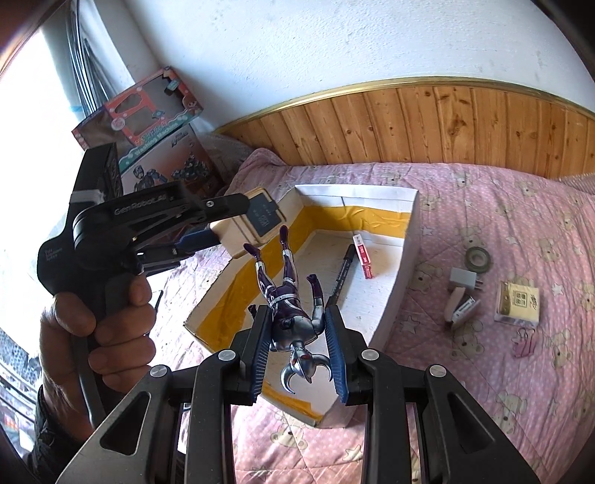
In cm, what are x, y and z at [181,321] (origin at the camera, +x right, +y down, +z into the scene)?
(-26.9, 16.0, 46.5)

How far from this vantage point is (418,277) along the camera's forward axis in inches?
12.66

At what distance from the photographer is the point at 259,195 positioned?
0.211 meters

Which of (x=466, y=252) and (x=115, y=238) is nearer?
(x=115, y=238)

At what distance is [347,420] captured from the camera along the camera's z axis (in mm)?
207

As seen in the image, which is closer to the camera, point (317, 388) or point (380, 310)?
point (317, 388)

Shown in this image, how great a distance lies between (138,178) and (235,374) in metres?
0.786

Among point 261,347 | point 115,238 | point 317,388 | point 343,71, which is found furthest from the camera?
point 343,71

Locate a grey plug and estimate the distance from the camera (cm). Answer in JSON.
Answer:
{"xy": [463, 279], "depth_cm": 26.4}

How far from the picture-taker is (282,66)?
1.601 feet

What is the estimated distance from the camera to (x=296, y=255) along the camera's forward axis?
44.9 centimetres

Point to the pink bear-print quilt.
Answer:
[521,231]

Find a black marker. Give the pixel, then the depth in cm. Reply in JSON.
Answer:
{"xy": [344, 272], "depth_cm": 37.5}

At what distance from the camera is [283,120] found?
0.644 m

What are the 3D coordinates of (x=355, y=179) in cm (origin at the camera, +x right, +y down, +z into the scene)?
(15.4, -19.3, 57.3)

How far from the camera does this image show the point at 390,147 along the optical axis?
542mm

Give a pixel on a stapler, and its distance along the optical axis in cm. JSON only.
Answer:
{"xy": [461, 307], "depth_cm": 24.1}

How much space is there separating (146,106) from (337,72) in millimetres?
688

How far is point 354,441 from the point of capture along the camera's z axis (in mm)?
199

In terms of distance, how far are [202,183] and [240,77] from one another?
1.447 feet

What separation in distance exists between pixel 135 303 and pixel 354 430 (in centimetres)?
27.1

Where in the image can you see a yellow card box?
[519, 302]

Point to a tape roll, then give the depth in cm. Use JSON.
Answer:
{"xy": [478, 258], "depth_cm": 28.4}
